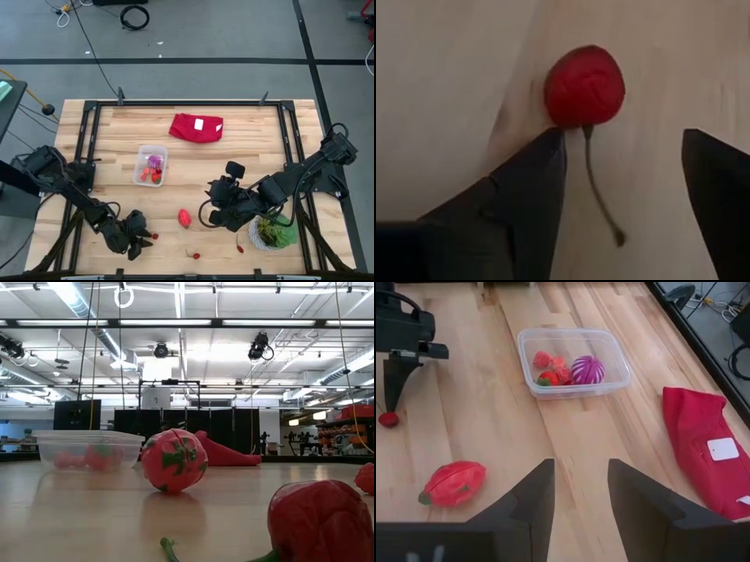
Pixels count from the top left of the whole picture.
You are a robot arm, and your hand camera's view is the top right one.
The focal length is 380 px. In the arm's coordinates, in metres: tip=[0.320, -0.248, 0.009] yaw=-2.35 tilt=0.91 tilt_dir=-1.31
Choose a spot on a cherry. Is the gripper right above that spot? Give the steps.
Cherry: pixel (585, 87)
Spot straight below the gripper: (598, 158)
Offset right in the image ≈ -0.014 m
Offset up in the image ≈ 0.016 m
Image right, in the arm's axes = (cos(yaw), sin(yaw)) = (cos(-2.35), sin(-2.35)) = (-0.703, -0.711)
Image up, in the arm's axes = (-sin(yaw), cos(yaw)) = (0.711, -0.703)
Move = offset right · image right + offset up · image up = -0.014 · (-0.703, -0.711) + 0.016 · (0.711, -0.703) = (0.021, -0.001) m
New position = tip + move = (0.320, -0.248) + (0.021, -0.001) = (0.341, -0.249) m
Distance to move = √(0.021² + (-0.001)²) = 0.021 m
Lined up (within 0.02 m)? 0.021 ≥ 0.02, so no
